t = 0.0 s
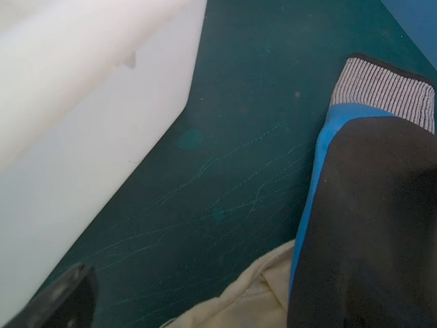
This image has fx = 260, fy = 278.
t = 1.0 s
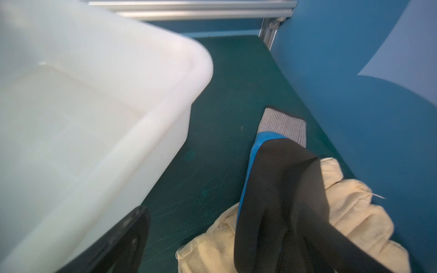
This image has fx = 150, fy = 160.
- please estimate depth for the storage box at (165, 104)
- 0.119 m
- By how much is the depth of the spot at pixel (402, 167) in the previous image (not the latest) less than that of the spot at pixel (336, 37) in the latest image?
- 0.101 m
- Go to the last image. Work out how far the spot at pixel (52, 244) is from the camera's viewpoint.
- 0.069 m
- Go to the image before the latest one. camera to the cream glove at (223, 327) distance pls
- 0.141 m
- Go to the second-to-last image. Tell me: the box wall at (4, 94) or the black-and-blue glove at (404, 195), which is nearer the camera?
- The box wall
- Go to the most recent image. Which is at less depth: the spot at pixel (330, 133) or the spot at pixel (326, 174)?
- The spot at pixel (326, 174)
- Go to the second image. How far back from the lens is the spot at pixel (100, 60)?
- 0.222 m
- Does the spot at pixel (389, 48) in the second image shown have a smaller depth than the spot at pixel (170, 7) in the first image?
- No
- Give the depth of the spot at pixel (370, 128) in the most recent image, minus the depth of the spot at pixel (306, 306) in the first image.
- 0.107 m
